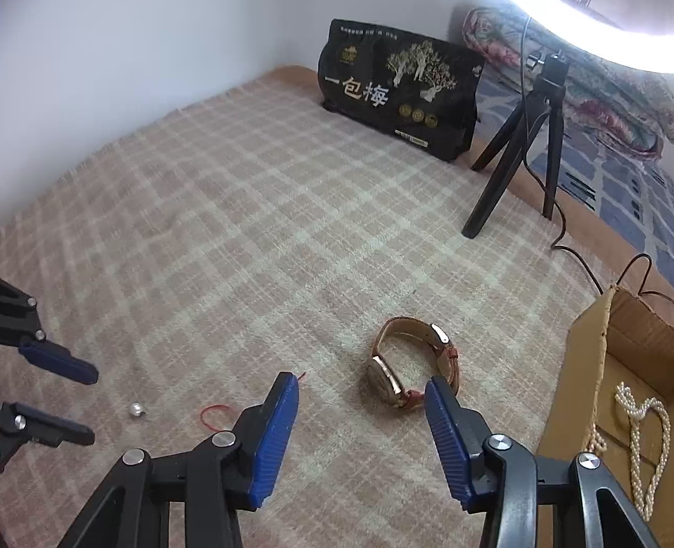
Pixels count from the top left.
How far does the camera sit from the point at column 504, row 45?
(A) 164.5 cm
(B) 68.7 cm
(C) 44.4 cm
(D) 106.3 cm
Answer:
B
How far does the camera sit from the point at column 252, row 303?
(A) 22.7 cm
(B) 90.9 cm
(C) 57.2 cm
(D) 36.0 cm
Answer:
A
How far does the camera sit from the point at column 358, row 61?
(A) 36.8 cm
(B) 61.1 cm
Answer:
A
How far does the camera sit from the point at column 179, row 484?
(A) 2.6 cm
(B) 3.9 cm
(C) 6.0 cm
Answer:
C
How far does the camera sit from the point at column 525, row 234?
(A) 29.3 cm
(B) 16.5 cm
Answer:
A
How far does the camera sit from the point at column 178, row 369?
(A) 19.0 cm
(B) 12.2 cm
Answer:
A
